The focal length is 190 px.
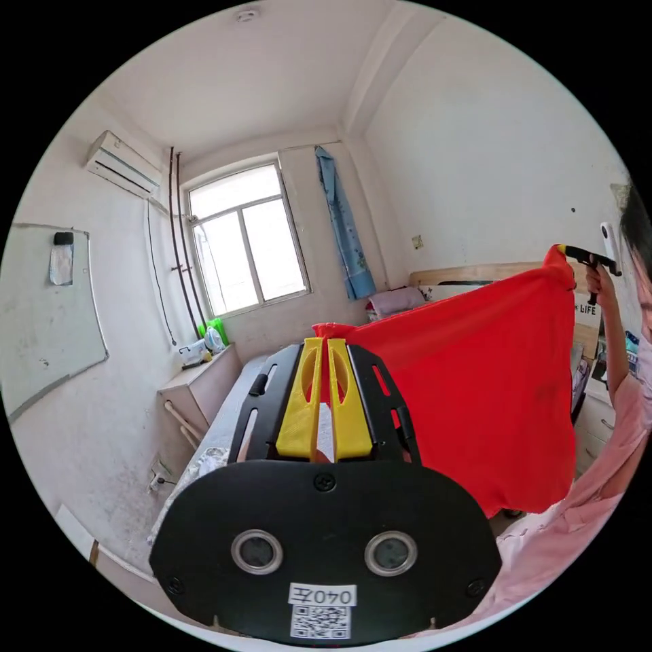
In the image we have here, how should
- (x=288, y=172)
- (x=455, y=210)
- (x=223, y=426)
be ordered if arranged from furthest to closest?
(x=288, y=172), (x=455, y=210), (x=223, y=426)

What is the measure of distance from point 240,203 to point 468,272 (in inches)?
124.12

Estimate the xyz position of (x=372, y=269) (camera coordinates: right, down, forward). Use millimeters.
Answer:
(597, -875, 2598)

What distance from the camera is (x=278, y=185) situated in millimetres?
2335

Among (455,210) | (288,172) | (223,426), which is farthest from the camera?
(288,172)

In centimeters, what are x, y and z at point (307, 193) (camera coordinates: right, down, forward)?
(-32.7, -195.3, 230.1)

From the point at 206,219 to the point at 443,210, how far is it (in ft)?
10.51

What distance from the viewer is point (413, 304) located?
221.9cm

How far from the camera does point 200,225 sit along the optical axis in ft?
7.52

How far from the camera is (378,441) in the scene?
6.3cm

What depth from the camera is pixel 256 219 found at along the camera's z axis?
7.900ft

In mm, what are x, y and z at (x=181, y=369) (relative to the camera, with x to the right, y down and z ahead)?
(-1585, 405, 1659)

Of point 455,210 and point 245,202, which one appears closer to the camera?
point 455,210

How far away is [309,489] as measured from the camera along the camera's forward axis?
43mm

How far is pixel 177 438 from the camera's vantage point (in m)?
1.24

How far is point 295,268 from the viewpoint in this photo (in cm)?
260.8

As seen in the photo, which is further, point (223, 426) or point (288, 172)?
point (288, 172)

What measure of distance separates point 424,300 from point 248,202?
113.55 inches

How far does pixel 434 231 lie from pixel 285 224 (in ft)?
6.53

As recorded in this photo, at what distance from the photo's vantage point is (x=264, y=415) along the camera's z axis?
0.07 metres

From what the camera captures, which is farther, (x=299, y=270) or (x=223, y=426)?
(x=299, y=270)

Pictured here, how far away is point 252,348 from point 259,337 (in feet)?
0.62

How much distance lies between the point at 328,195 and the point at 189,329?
2520 mm
